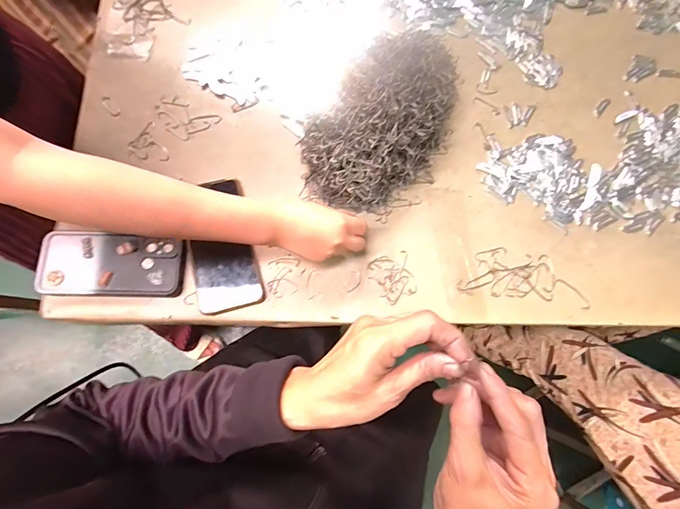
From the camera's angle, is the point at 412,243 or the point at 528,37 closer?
the point at 412,243

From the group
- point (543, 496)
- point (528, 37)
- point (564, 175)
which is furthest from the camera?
point (528, 37)

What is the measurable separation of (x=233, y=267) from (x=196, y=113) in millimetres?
235

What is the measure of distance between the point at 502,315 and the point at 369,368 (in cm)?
28.0

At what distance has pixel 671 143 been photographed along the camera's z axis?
1.631 ft

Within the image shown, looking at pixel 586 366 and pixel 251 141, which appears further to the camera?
pixel 586 366

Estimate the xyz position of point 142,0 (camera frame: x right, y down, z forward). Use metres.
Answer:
(-0.302, -0.390, 0.545)

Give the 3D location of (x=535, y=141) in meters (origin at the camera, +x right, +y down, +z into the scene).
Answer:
(0.273, -0.158, 0.495)

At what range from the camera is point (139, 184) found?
308 mm

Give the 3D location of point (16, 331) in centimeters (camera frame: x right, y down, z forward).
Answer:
(-107.4, 25.5, 117.8)

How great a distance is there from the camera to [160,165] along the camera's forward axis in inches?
19.25

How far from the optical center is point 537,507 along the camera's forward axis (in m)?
0.213

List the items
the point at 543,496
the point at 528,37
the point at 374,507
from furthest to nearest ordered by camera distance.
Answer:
1. the point at 528,37
2. the point at 374,507
3. the point at 543,496

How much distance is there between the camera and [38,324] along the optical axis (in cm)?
118.3

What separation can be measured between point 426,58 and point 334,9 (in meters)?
0.220

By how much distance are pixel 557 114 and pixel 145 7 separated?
636mm

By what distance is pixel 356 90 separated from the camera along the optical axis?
0.424 m

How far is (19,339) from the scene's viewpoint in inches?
46.93

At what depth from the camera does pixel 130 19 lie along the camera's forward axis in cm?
53.9

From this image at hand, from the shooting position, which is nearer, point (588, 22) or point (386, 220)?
point (386, 220)

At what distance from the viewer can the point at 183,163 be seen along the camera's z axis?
49.3cm

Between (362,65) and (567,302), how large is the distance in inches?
15.39

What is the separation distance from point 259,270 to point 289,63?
1.035ft
